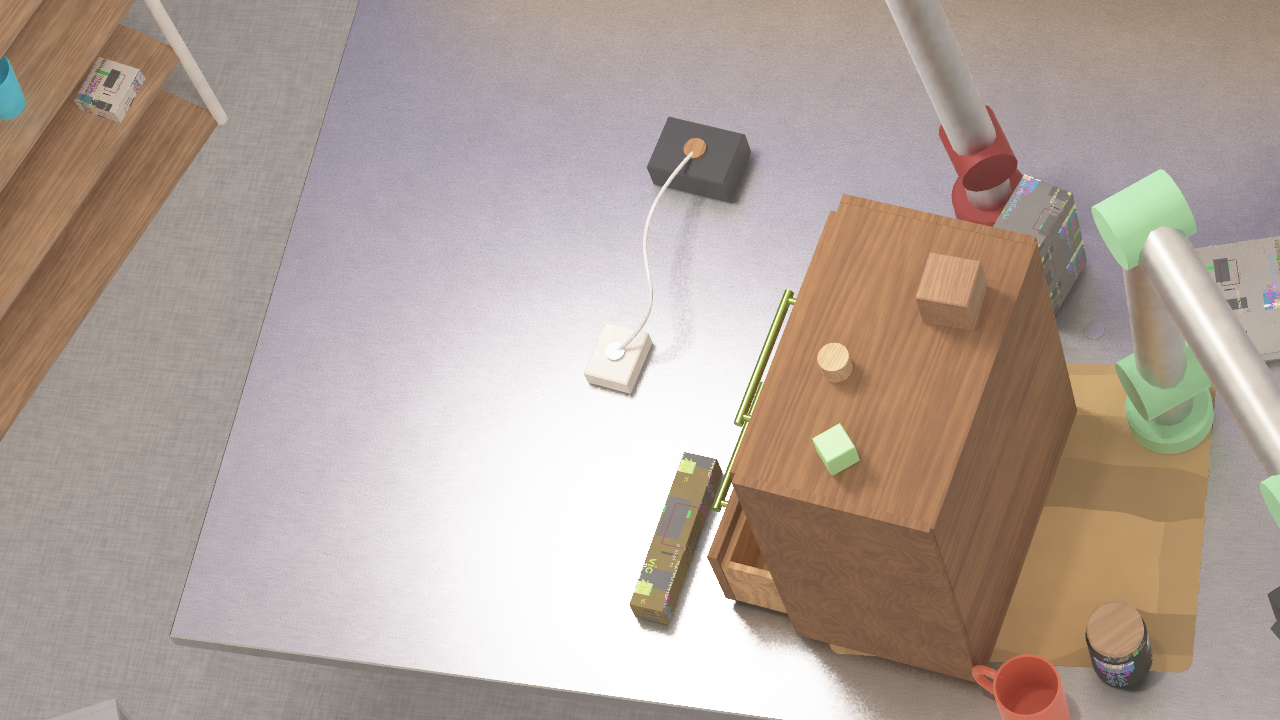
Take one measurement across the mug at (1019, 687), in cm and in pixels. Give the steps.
Actual size ≈ 8.9 cm
Edge pixels: (982, 687), (1062, 687)
Apparent size = 1062 − 982 = 80 px
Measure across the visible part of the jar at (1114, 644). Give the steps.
Actual size ≈ 6.4 cm
Edge pixels: (1089, 651), (1147, 636)
Apparent size = √((1147 − 1089)² + (651 − 636)²) = 60 px
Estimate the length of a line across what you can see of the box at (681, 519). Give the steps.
Actual size ≈ 20.7 cm
Edge pixels: (647, 619), (704, 456)
Apparent size = √((704 − 647)² + (619 − 456)²) = 173 px
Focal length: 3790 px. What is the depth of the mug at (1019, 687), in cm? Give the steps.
Distance from the camera = focal length × actual size / apparent size = 3790 × 8.9 / 80 = 421.6 cm
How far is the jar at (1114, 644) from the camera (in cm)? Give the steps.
Distance from the camera = focal length × actual size / apparent size = 3790 × 6.4 / 60 = 404.3 cm
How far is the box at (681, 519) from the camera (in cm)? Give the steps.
Distance from the camera = focal length × actual size / apparent size = 3790 × 20.7 / 173 = 453.5 cm
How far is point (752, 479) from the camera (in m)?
3.977
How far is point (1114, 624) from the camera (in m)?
4.153
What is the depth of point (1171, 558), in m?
4.278
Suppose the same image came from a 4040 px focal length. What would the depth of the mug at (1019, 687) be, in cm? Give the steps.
Distance from the camera = focal length × actual size / apparent size = 4040 × 8.9 / 80 = 449.4 cm
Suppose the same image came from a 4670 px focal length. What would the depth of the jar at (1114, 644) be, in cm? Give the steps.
Distance from the camera = focal length × actual size / apparent size = 4670 × 6.4 / 60 = 498.1 cm
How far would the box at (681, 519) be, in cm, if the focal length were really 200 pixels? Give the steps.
Distance from the camera = focal length × actual size / apparent size = 200 × 20.7 / 173 = 23.9 cm
